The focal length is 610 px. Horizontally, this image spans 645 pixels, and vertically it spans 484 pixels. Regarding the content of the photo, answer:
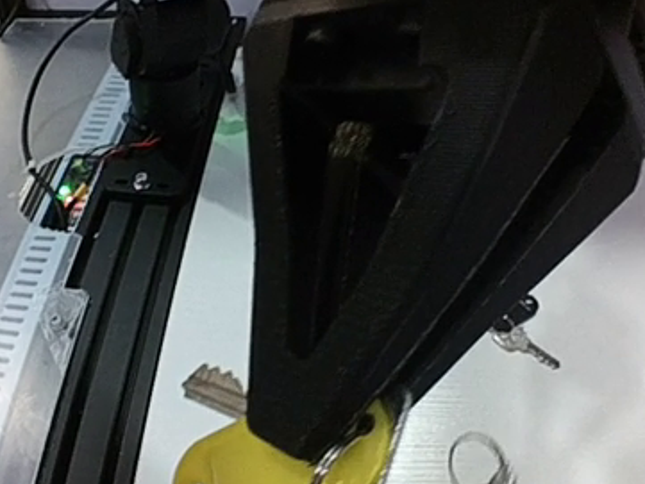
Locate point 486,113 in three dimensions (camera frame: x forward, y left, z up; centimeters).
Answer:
(7.5, -2.1, 1.6)

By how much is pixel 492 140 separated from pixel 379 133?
35mm

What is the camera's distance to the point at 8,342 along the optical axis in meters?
0.373

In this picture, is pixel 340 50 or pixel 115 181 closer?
pixel 340 50

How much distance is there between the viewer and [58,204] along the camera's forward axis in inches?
18.20

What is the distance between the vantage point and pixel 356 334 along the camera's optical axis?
8.6cm

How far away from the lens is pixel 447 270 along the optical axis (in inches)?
3.25

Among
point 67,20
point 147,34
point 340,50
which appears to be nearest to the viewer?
point 340,50

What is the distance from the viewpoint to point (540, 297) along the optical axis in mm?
448

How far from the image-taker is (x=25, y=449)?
1.070ft

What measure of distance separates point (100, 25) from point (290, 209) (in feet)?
2.168

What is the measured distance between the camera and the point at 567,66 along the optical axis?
76 mm

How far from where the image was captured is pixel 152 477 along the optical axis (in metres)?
0.328

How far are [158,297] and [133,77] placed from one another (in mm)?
176

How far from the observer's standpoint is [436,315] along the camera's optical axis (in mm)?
86

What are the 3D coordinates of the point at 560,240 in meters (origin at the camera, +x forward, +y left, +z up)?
(0.095, -0.039, 0.000)

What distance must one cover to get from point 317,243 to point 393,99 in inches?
1.07

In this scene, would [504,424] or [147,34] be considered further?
[147,34]

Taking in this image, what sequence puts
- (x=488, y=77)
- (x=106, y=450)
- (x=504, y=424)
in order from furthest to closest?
(x=504, y=424) > (x=106, y=450) > (x=488, y=77)

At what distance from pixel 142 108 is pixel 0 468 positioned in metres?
0.307

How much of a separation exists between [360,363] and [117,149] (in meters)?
0.461

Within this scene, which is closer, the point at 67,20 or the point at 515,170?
the point at 515,170

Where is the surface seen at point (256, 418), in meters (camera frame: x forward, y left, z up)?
(0.095, 0.010, -0.028)
